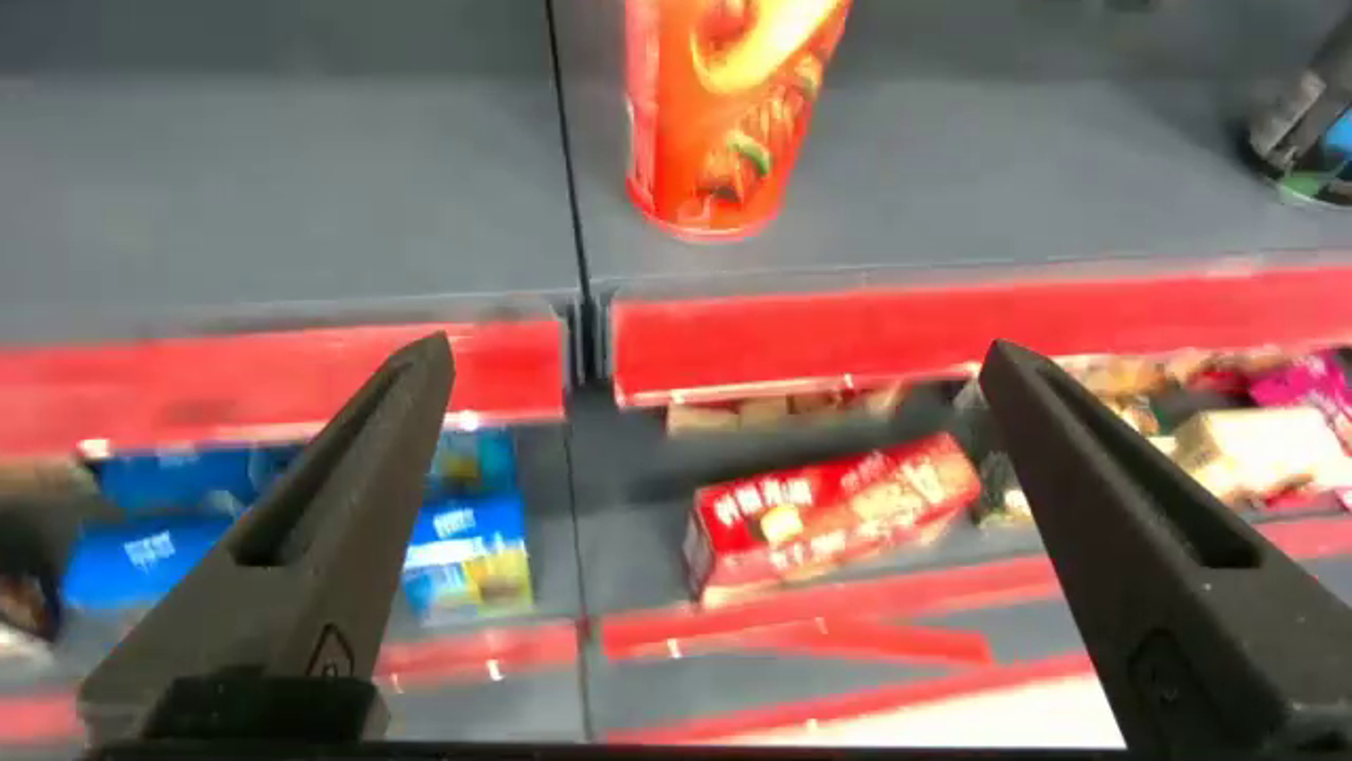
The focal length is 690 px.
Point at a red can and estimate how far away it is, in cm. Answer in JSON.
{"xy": [725, 66], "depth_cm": 22.7}
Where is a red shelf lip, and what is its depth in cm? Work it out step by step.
Pixel: (246, 387)
Edge pixels: (278, 333), (285, 436)
Size in pixels = sqrt((285 - 278)^2 + (436 - 333)^2) = 103 px
Physical size: about 3.9 cm
Distance from the camera = focal length * physical size / size in pixels = 690 * 3.9 / 103 = 26.1 cm
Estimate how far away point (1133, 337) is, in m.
0.310
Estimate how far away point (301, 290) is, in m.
0.262
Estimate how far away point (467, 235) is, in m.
0.291
